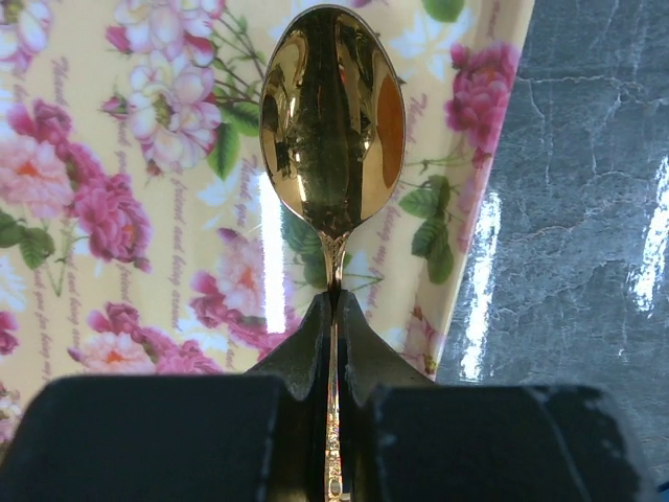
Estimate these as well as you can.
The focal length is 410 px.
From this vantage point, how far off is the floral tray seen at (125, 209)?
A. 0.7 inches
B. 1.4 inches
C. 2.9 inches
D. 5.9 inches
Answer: D
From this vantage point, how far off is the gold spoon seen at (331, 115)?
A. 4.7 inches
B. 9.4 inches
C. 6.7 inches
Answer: A
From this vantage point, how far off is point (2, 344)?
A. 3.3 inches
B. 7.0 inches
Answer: B
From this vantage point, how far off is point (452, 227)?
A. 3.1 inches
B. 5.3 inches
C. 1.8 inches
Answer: B
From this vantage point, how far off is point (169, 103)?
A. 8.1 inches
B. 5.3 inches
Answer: B
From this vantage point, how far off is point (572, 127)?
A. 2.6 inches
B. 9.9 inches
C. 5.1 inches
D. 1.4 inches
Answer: C
